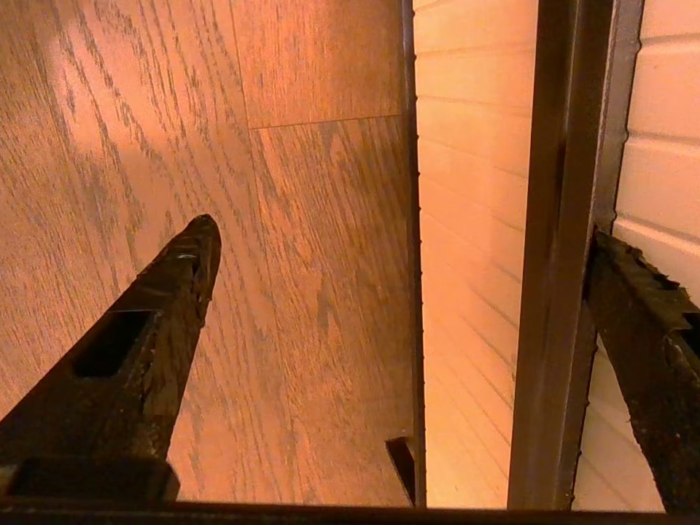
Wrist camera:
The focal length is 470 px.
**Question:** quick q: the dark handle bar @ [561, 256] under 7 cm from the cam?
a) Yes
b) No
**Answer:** b

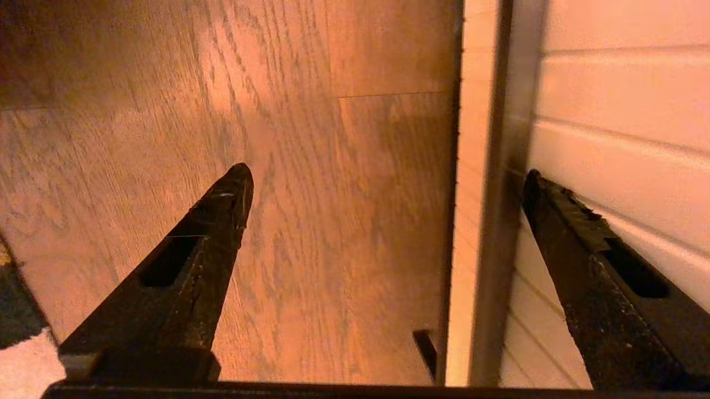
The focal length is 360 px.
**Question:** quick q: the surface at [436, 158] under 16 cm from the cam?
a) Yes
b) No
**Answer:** b

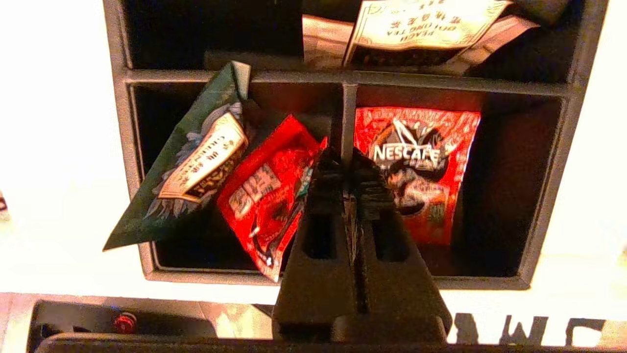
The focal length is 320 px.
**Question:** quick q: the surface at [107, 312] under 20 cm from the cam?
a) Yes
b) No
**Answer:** b

